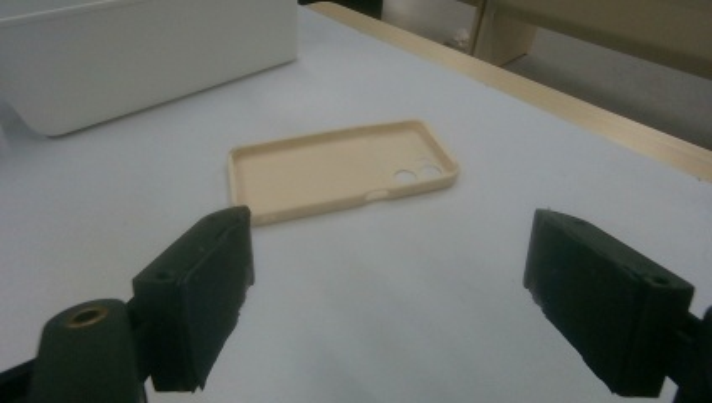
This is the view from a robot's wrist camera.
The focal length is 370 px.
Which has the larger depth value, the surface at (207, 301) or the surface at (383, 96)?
The surface at (383, 96).
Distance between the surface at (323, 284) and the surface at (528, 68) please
Approx. 215.6 centimetres.
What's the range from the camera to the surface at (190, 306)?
Approx. 6.5 centimetres.
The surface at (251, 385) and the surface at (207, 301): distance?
Approx. 12.5 centimetres.
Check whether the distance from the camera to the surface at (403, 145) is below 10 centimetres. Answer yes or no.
No.
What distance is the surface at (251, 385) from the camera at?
Approx. 17.3 centimetres.
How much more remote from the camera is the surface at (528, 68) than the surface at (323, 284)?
Approx. 176.8 centimetres.
